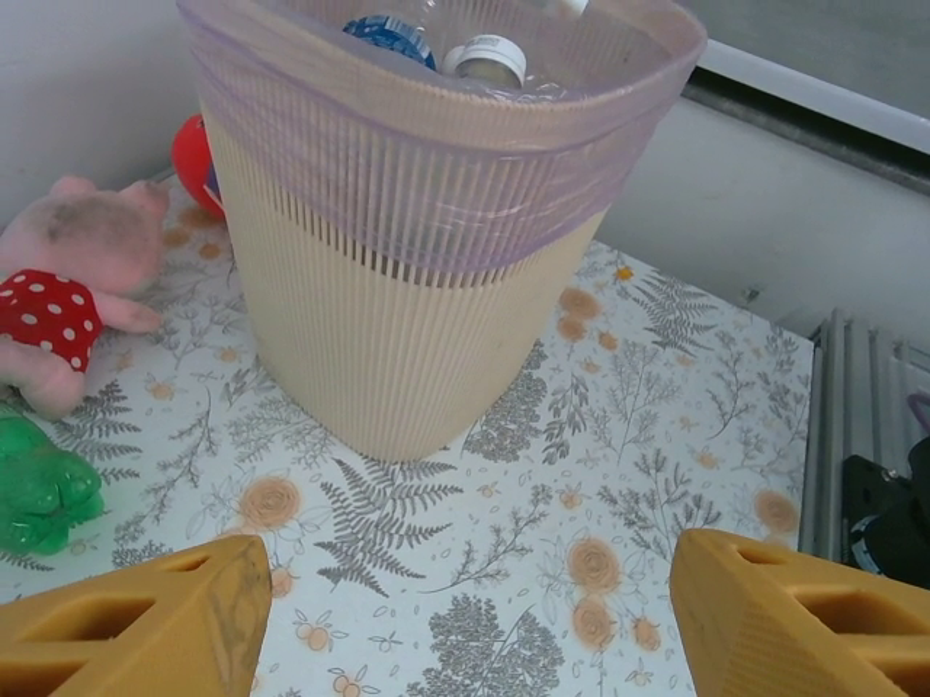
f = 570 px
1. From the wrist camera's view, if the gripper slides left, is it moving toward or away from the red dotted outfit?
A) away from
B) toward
B
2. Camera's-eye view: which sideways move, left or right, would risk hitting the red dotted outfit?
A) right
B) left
B
